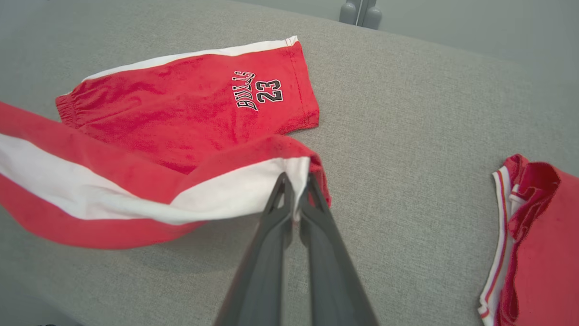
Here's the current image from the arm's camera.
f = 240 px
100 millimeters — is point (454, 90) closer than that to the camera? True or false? false
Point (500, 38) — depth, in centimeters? around 53.8 centimeters
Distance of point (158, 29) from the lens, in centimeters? around 36.2 centimeters
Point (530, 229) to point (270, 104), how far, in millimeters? around 283 millimeters
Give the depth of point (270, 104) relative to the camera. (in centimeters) around 28.5 centimeters
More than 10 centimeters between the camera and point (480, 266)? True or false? true
